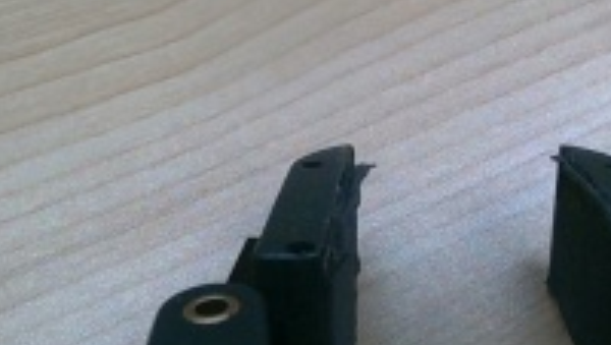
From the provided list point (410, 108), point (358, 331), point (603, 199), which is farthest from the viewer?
point (410, 108)

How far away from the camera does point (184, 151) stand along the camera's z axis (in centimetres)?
12.8

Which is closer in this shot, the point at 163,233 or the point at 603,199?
the point at 603,199

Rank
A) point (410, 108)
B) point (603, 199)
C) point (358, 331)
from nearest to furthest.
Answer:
point (603, 199) < point (358, 331) < point (410, 108)

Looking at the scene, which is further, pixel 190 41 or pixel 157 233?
pixel 190 41

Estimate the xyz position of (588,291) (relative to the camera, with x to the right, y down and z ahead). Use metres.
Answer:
(0.035, 0.015, 0.079)

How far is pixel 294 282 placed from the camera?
7.2 centimetres

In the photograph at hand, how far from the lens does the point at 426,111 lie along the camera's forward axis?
0.417 ft

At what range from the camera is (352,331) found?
0.099 meters

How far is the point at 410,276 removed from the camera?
0.361 ft

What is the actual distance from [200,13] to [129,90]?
0.077 ft

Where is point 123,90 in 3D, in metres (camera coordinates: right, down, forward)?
(-0.036, -0.016, 0.138)

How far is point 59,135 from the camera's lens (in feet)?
0.437

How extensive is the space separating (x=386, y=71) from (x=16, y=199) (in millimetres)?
73

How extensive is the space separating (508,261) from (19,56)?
10.7 cm

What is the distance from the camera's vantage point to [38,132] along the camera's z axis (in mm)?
134

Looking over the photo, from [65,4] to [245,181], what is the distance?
63 mm

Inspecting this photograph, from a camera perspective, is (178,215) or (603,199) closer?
(603,199)

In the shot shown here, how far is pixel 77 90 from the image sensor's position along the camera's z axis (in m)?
0.139

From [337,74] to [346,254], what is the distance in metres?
0.057

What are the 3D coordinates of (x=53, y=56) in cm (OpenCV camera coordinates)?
(-5.1, -2.4, 14.4)

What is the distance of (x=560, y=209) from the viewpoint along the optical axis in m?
0.088
